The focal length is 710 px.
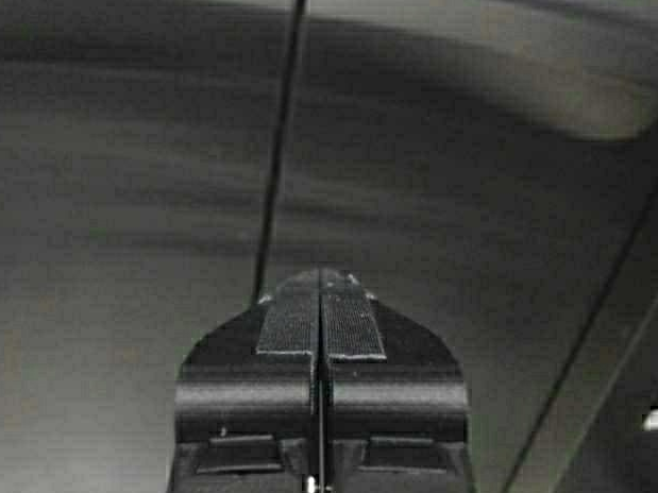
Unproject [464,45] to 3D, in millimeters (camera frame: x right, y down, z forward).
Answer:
(120, -179, 632)

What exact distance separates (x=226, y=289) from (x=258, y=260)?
47 millimetres

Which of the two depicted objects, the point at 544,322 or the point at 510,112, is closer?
the point at 510,112

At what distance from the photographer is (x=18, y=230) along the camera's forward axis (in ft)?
2.136

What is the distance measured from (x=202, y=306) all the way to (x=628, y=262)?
48.0 cm

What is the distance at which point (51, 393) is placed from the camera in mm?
768

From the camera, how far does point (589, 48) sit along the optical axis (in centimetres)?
65.7

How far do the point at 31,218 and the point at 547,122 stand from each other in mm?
497

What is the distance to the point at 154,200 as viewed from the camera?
2.165 feet

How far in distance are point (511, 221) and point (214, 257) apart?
1.034ft

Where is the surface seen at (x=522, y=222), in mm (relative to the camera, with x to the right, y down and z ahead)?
(207, -26, 758)

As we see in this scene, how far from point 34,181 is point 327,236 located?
0.917 ft

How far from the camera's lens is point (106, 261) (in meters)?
0.688

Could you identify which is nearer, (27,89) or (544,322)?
(27,89)

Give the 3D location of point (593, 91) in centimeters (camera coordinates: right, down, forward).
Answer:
(25.4, -14.9, 68.4)

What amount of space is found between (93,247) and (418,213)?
1.057 ft

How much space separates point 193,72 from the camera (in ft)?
1.971

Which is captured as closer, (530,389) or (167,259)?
(167,259)

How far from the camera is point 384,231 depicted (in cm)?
72.9

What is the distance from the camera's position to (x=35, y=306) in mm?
701

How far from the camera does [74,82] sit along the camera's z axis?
58.7cm
